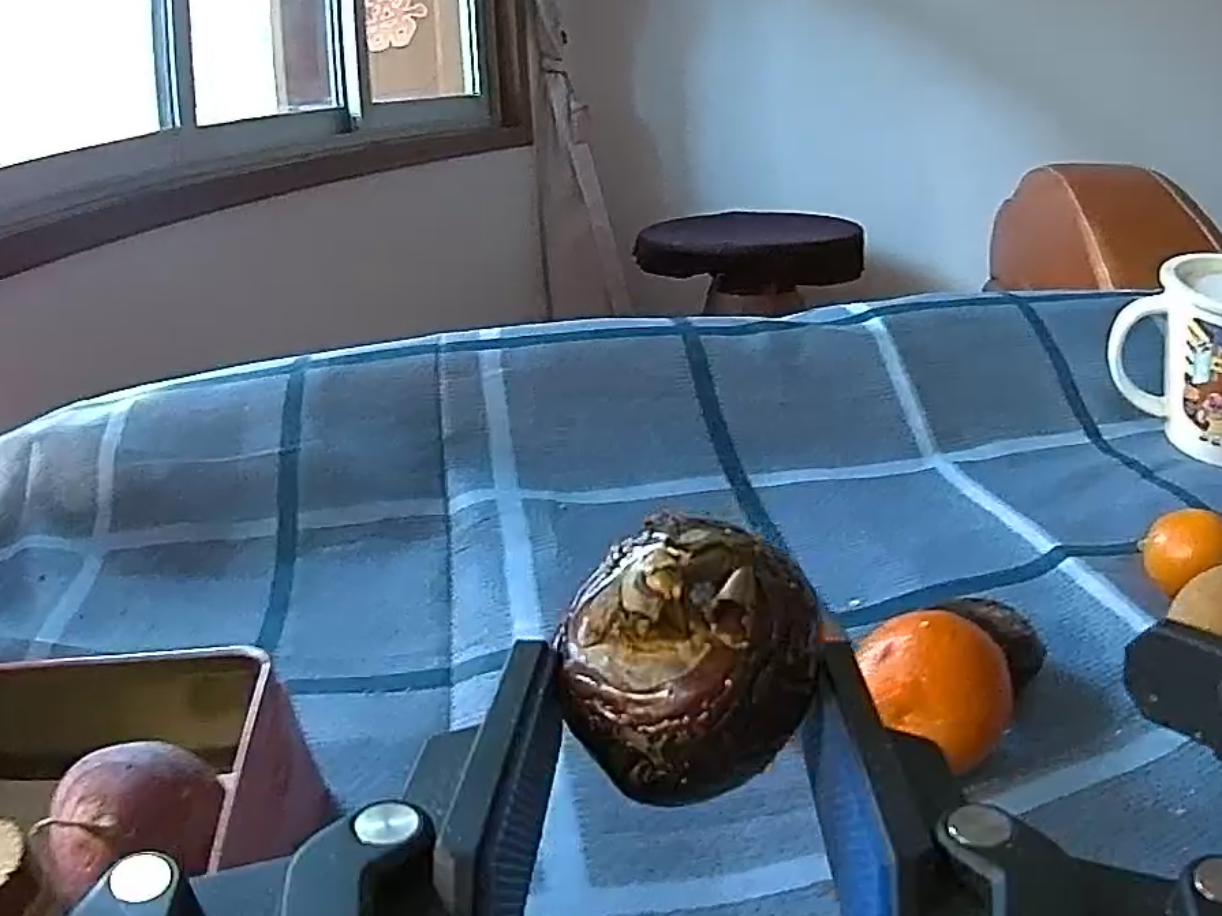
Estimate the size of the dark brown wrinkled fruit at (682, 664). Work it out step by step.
Physical span ≈ 3.7 cm
Endpoints: (606, 770), (770, 545)
Span in pixels = √((770 - 606)² + (770 - 545)²) = 278 px
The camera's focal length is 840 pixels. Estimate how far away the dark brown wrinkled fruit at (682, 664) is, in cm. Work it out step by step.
Distance = focal length × physical span / span in pixels = 840 × 3.7 / 278 = 11.2 cm
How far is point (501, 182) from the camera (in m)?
2.230
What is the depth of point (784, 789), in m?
0.219
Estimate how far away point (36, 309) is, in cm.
94.3
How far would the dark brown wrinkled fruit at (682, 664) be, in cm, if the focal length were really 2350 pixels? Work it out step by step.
Distance = focal length × physical span / span in pixels = 2350 × 3.7 / 278 = 31.3 cm
